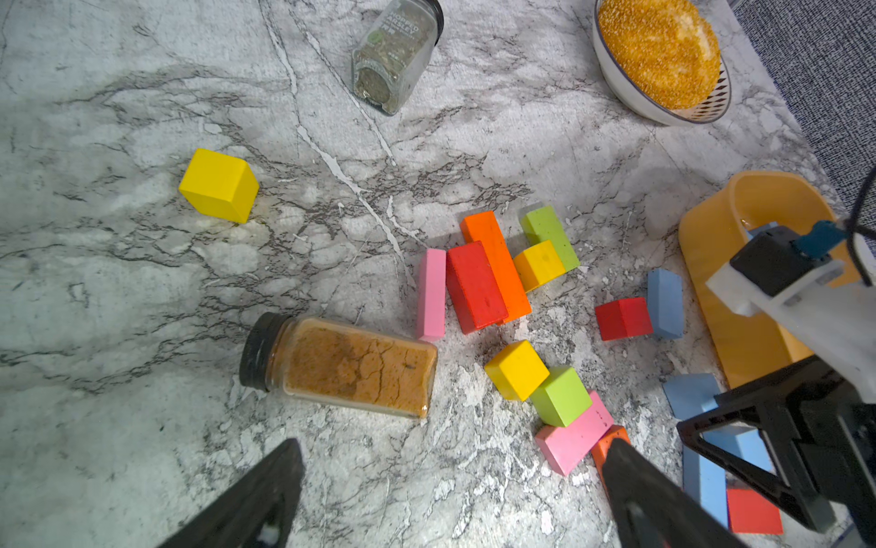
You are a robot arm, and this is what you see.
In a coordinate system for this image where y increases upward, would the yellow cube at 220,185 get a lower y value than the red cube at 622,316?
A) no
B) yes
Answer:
A) no
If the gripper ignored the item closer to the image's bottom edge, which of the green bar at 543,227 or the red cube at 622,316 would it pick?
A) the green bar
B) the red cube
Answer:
A) the green bar
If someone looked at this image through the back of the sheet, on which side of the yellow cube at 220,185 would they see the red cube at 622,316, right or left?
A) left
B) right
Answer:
A) left
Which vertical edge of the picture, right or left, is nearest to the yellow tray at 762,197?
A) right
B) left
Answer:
A) right
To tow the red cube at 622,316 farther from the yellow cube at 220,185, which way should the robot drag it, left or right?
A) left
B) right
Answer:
B) right
